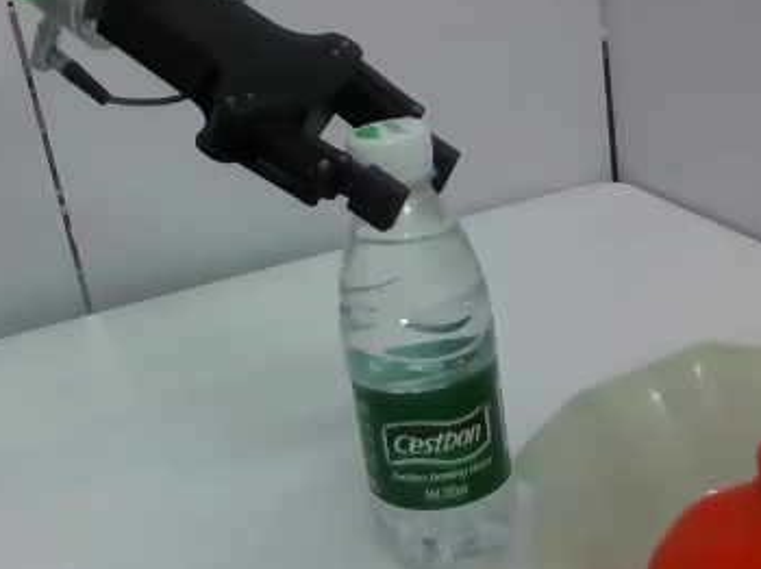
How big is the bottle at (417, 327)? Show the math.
Actual size ~ 17.9 cm
Endpoints: (391, 120), (447, 566)
Apparent size = sqrt((447 - 391)**2 + (566 - 120)**2) = 450 px
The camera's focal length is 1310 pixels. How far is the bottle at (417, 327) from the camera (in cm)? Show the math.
Distance from the camera = focal length * actual size / apparent size = 1310 * 17.9 / 450 = 52.1 cm
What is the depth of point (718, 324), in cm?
72.0
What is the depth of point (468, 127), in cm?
95.3
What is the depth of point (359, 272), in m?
0.508
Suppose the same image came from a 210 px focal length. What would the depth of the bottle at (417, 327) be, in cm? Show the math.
Distance from the camera = focal length * actual size / apparent size = 210 * 17.9 / 450 = 8.4 cm
